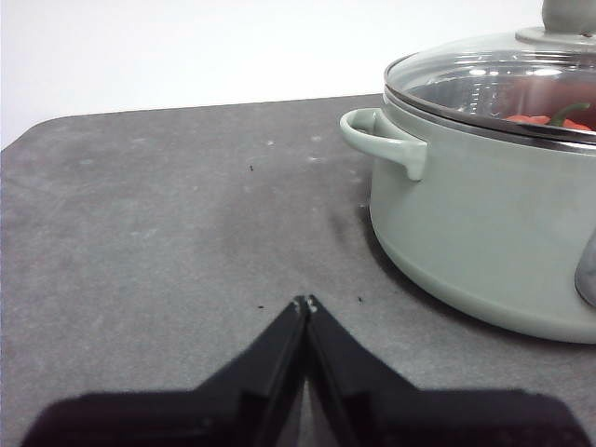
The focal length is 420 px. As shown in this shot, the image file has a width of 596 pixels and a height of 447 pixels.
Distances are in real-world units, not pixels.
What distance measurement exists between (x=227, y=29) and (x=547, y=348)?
65.6 centimetres

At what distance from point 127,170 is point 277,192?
0.653 feet

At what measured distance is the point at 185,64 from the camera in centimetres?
72.1

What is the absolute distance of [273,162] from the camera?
0.52 m

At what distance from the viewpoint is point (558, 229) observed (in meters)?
0.21

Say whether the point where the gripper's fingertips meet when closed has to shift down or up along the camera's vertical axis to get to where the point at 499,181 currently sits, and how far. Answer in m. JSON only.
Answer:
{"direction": "up", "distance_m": 0.049}

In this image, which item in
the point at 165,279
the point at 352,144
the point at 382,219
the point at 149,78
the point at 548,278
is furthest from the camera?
the point at 149,78

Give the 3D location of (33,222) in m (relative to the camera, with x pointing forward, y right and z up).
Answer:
(0.418, -0.267, 0.002)

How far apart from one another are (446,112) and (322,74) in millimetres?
577

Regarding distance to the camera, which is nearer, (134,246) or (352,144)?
(352,144)

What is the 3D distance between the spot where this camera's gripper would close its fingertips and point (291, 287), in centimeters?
19.0

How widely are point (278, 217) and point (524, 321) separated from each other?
0.766ft

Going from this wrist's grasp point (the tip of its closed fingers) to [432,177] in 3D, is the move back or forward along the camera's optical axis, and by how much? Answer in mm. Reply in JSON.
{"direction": "forward", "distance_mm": 113}

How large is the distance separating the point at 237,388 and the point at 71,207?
43.3cm

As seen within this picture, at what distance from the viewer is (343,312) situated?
29.6cm

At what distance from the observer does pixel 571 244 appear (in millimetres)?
210

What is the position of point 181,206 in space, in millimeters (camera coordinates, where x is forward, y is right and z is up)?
(436, -127, 18)

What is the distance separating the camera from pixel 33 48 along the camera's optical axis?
2.217ft

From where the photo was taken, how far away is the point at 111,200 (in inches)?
17.77

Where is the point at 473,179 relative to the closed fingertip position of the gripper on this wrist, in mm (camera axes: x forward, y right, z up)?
(93, 90, 51)

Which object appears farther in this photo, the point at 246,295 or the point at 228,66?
the point at 228,66

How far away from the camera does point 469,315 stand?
269mm

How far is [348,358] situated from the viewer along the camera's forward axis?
9.0cm

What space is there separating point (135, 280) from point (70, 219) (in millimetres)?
141

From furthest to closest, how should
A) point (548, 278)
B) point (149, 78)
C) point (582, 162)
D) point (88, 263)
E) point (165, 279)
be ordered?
point (149, 78) > point (88, 263) > point (165, 279) > point (548, 278) > point (582, 162)

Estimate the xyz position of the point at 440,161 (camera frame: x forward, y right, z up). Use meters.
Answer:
(0.237, 0.076, 0.035)

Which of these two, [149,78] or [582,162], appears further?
[149,78]
